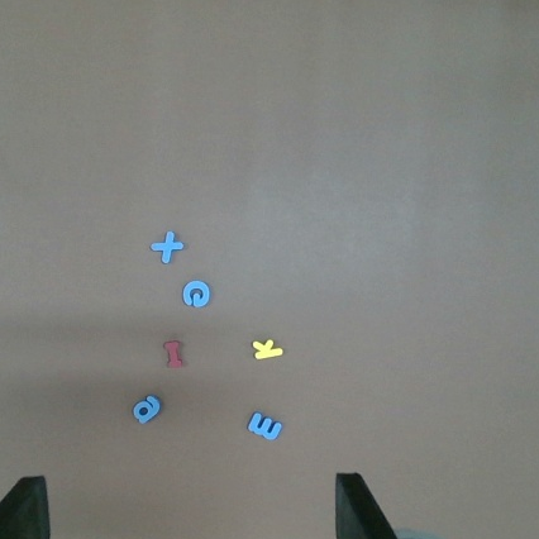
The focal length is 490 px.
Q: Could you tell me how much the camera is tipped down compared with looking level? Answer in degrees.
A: 86
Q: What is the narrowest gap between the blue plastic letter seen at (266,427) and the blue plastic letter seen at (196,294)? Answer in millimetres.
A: 144
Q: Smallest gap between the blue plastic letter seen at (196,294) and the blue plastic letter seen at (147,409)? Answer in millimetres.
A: 117
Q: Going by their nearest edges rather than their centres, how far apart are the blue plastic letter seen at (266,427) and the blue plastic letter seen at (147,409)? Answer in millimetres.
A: 109
